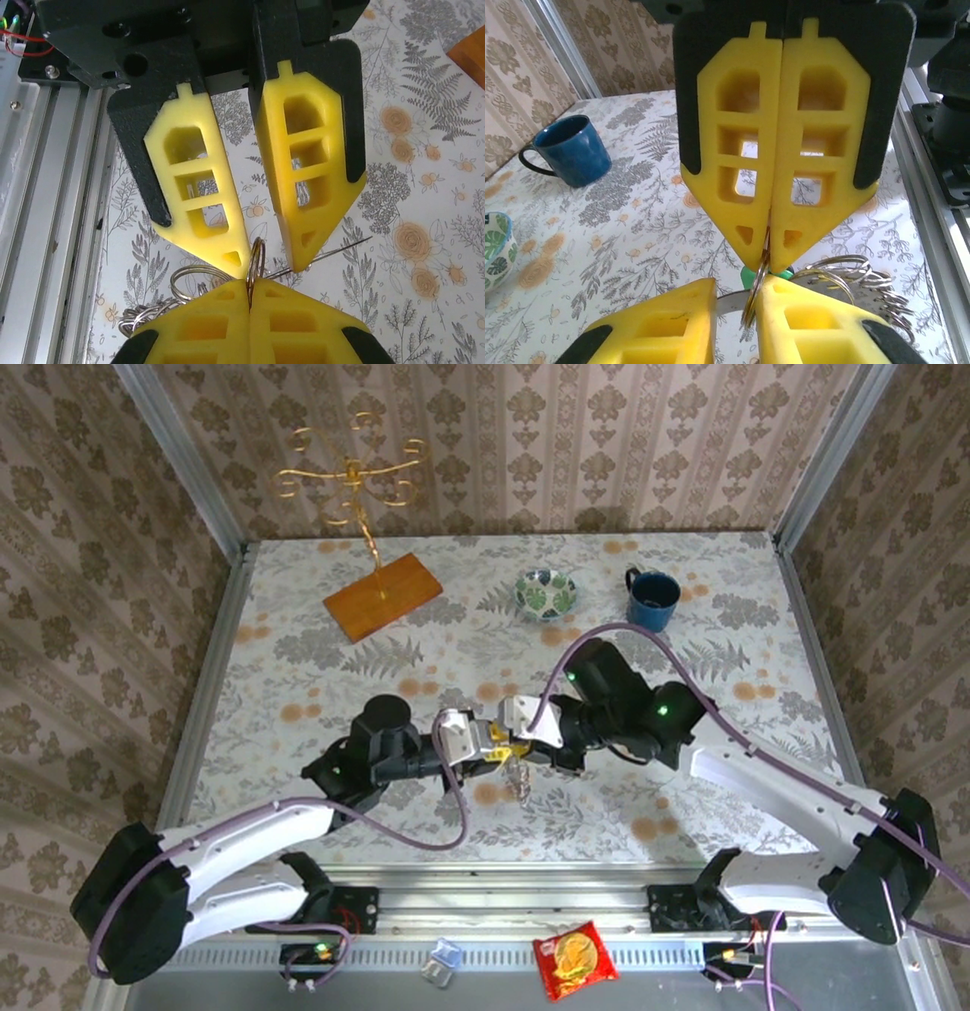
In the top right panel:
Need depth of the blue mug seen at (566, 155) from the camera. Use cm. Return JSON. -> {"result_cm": 42.8}
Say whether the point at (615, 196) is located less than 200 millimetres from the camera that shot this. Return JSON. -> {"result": false}
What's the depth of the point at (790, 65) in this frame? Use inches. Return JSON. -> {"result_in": 2.7}
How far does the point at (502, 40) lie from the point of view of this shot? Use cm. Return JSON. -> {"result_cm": 60.2}
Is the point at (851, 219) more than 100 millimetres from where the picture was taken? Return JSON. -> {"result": true}
